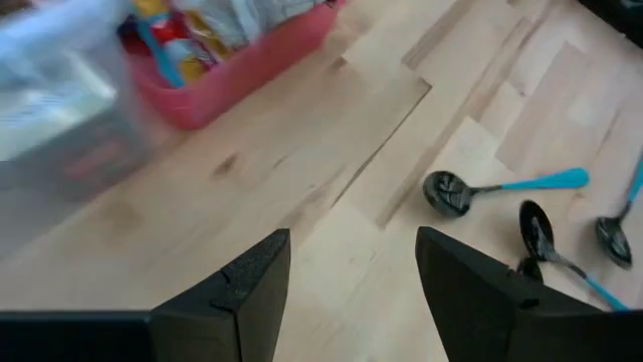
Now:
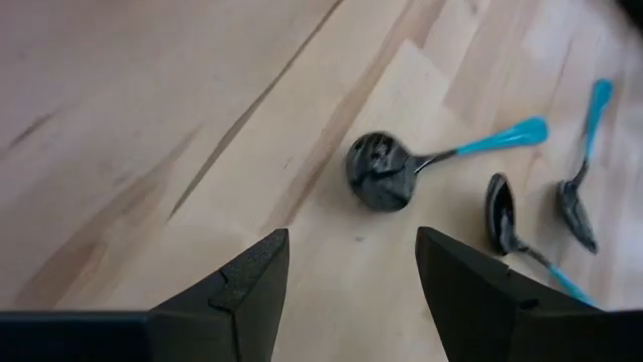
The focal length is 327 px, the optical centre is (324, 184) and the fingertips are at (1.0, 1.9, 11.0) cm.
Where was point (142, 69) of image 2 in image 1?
[322, 135]
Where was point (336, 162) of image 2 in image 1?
[419, 187]
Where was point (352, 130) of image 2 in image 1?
[429, 169]
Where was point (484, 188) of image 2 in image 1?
[518, 210]
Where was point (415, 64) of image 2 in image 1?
[473, 132]
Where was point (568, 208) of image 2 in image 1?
[605, 235]
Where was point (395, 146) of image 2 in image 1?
[455, 179]
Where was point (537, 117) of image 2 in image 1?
[578, 168]
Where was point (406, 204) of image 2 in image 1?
[462, 215]
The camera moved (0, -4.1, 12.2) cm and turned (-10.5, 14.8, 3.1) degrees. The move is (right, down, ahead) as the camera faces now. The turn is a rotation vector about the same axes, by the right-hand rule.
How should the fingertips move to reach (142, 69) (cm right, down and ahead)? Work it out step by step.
In image 1: (322, 135)
Lens distortion: small
With the camera's turn undone = (322, 135) rotated by (10.5, -14.8, -3.1) degrees = (228, 70)
Parallax in x = 228 − 142 = 86 px
Pixels from centre = 228 − 324 = -96 px
Depth = (focal length × move right − pixels from centre × move ahead) / parallax = (327 × 0 − (-96) × 12.2) / 86 = (0 − (-1171.2)) / 86 = 1171.2 / 86 = 13.6 cm
Right of the camera = (x − centre x) × depth / focal length = (142 − 324) × 13.6 / 327 = -7.6 cm
Down from the camera = (y − centre y) × depth / focal length = (69 − 184) × 13.6 / 327 = -4.8 cm
Offset = (right, down, depth) − fingertips = (-7.6, -4.8, 13.6) − (1.0, 1.9, 11.0) = (-8.6, -6.7, 2.6) cm
Between the fingers? no
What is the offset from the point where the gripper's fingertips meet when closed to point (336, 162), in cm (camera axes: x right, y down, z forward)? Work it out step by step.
In image 1: (419, 187)
Lens distortion: small
With the camera's turn undone = (419, 187) rotated by (10.5, -14.8, -3.1) degrees = (331, 124)
Parallax in y = 124 − 162 = -38 px
Pixels from centre = 124 − 184 = -60 px
Depth = (focal length × move down − pixels from centre × move ahead) / parallax = (327 × (-4.1) − (-60) × 12.2) / (-38) = (-1340.7 − (-732)) / (-38) = -608.7 / (-38) = 16.0 cm
Right of the camera = (x − centre x) × depth / focal length = (336 − 324) × 16.0 / 327 = 0.6 cm
Down from the camera = (y − centre y) × depth / focal length = (162 − 184) × 16.0 / 327 = -1.1 cm
Offset = (right, down, depth) − fingertips = (0.6, -1.1, 16.0) − (1.0, 1.9, 11.0) = (-0.4, -3.0, 5.0) cm
Between the fingers? no
